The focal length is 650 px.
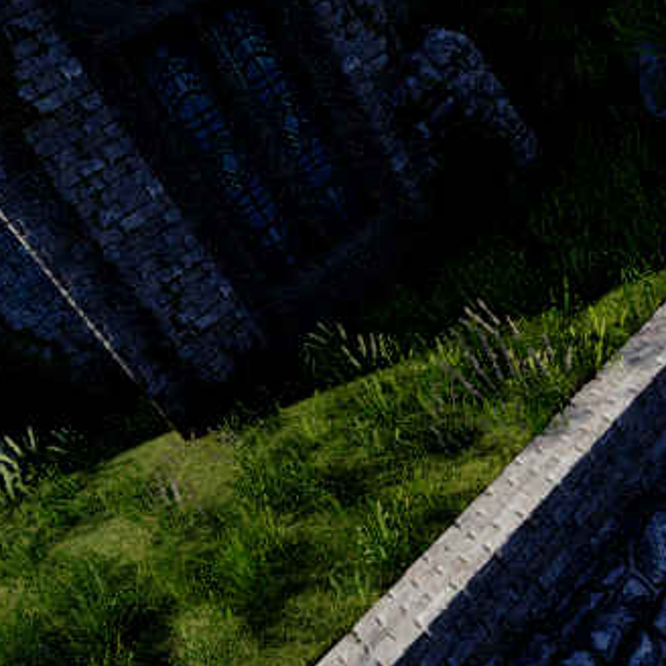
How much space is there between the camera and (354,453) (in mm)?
6766

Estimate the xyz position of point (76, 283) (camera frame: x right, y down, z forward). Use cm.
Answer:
(-291, -61, 762)

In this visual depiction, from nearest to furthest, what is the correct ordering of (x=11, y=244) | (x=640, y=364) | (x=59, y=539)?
(x=640, y=364)
(x=59, y=539)
(x=11, y=244)

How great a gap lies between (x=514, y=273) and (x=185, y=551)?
4.61m

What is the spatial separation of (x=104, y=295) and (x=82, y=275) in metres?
0.34

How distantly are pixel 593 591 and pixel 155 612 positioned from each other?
3945mm

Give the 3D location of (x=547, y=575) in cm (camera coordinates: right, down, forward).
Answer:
(175, 194, 539)

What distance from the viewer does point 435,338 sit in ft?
24.4

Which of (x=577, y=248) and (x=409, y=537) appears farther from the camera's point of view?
(x=577, y=248)

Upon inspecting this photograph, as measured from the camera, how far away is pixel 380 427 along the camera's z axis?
21.8 feet

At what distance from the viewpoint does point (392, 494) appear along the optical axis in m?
5.99

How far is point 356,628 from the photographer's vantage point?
17.1 feet

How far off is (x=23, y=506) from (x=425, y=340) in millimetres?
5462

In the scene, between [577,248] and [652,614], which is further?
[577,248]

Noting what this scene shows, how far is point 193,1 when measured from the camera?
732cm

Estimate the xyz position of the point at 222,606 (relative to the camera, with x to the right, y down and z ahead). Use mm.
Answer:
(-915, 2277, 5862)

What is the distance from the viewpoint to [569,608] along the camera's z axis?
550 cm

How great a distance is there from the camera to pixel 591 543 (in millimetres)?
5576

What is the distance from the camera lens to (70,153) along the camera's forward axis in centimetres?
709

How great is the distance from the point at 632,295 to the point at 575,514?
2500mm

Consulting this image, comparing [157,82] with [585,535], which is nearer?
[585,535]

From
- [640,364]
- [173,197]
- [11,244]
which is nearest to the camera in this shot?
[640,364]

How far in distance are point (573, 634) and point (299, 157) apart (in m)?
6.24
